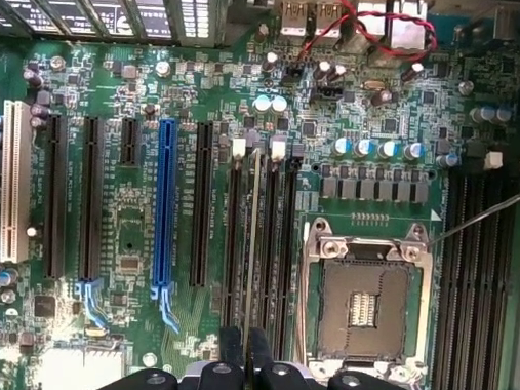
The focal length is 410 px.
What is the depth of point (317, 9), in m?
0.205
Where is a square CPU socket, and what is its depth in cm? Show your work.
Pixel: (364, 293)
Edges: (360, 358), (367, 261)
Span in pixels = √((367 - 360)² + (358 - 261)²) = 97 px
Actual span ≈ 5.6 cm
Distance = focal length · actual span / span in pixels = 410 · 5.6 / 97 = 23.7 cm
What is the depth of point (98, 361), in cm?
22.4
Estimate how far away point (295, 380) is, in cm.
10.6
